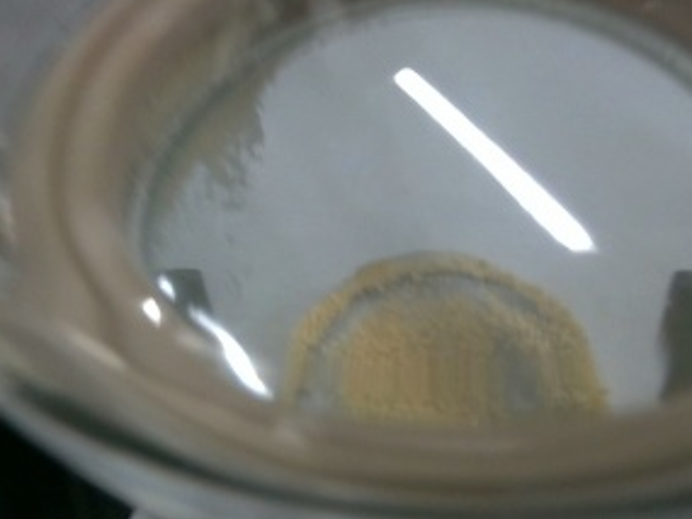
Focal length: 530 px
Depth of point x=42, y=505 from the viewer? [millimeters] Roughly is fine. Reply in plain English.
The depth at point x=42, y=505 is 57 millimeters.
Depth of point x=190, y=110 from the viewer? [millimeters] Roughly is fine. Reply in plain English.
The depth at point x=190, y=110 is 188 millimeters.
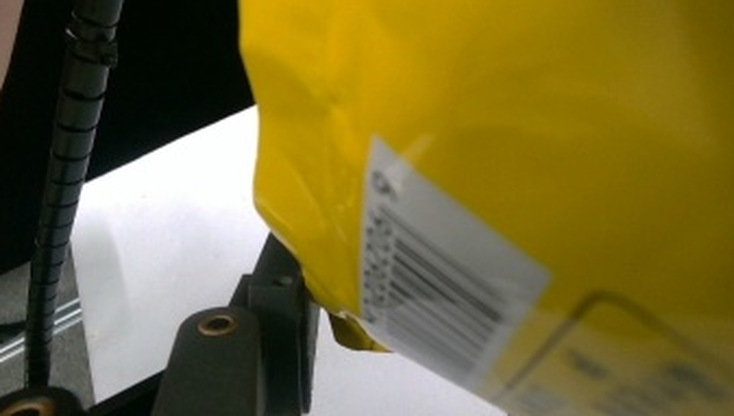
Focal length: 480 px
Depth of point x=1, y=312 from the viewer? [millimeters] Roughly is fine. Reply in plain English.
The depth at point x=1, y=312 is 1162 millimeters.
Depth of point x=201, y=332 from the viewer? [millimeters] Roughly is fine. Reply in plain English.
The depth at point x=201, y=332 is 73 millimeters.
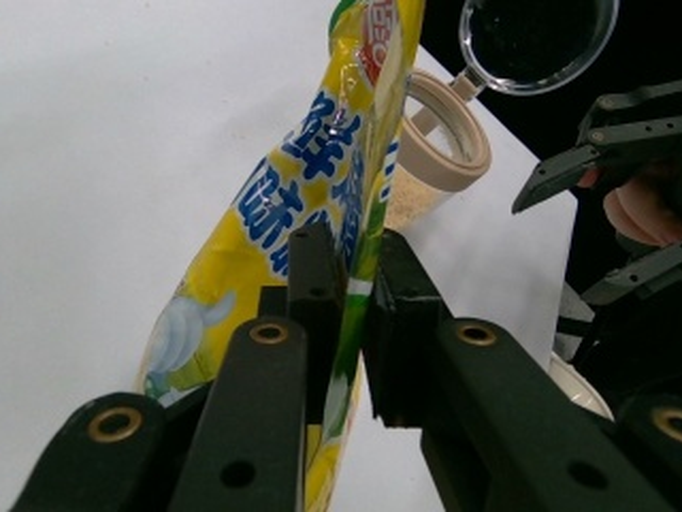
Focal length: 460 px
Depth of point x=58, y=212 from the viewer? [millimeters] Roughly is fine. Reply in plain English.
The depth at point x=58, y=212 is 208 millimeters.
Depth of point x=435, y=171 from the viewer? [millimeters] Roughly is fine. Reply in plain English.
The depth at point x=435, y=171 is 251 millimeters.
